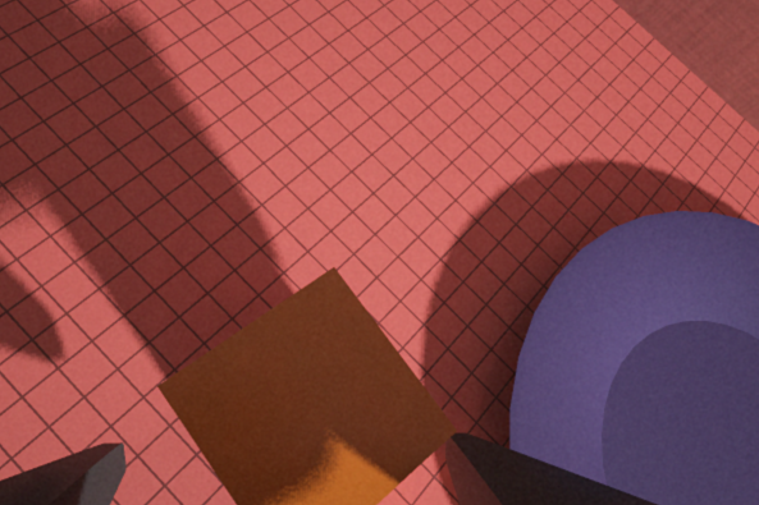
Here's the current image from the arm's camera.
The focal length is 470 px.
Q: Does the plate located at (673, 380) lie left or right of the jaws? Use a full sentence.
A: Measured against the claw, the plate located at (673, 380) lies right.
Q: Say whether I should move up or down, in my camera's view, to point at the cube located at (309, 408). Use a full sentence.
A: For pointing at the cube located at (309, 408), the required shift in the wrist image is up.
Q: my fingertips and the spot at pixel (248, 285), less than 3.1 cm apart?
A: no
Q: lateral offset of the cube located at (309, 408) from the end effector's fingertips. Use a full sentence.
A: I need to move sideways to line up with the cube located at (309, 408), and the move is 0.6 cm to the right.
Q: fingertips to the plate located at (673, 380), forward component along the gripper's axis only? Use a full sentence.
A: Ignoring sideways offset, the plate located at (673, 380) is ahead of the fingertips along the gripper's axis by 4.9 cm.
